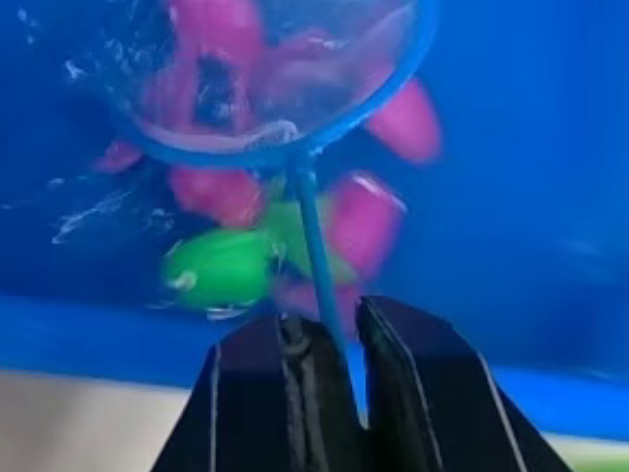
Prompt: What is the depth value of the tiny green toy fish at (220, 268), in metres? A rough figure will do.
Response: 0.18

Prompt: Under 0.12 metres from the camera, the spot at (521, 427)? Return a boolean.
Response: true

